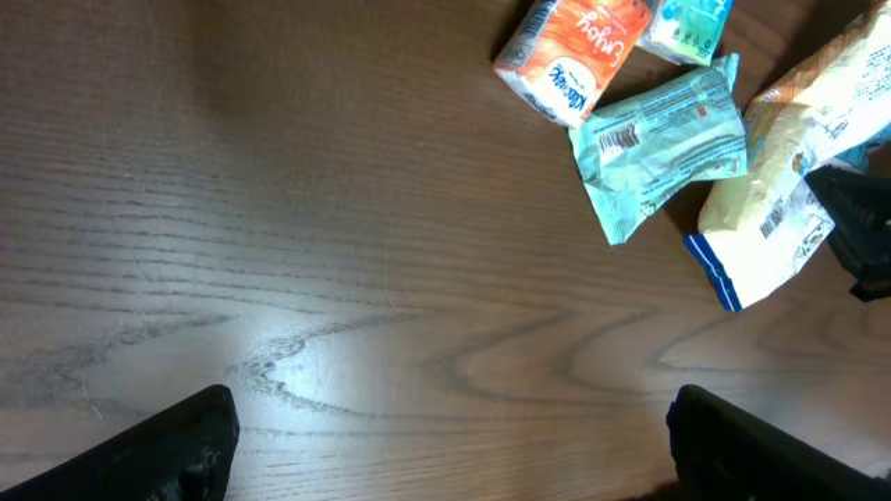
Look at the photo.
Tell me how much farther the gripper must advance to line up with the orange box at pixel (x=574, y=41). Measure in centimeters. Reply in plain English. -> Only counting the approach direction, the orange box at pixel (x=574, y=41) is forward of the fingertip plane by 17.1 cm.
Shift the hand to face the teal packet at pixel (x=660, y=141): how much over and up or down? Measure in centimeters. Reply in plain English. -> The alignment correction needed for the teal packet at pixel (x=660, y=141) in the gripper's frame is 12.3 cm right and 1.5 cm up.
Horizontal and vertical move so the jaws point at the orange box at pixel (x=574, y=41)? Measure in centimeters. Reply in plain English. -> To aim the arm at the orange box at pixel (x=574, y=41), jog it 6.1 cm right and 6.8 cm up.
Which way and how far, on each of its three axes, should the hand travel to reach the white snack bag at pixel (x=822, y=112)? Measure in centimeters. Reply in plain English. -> Your fingertips get to the white snack bag at pixel (x=822, y=112) if you move the hand 25.7 cm right, 2.3 cm up and 24.9 cm forward.
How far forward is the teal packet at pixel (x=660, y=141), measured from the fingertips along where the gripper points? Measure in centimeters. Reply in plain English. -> The along-axis distance from the fingertips to the teal packet at pixel (x=660, y=141) works out to 19.2 cm.
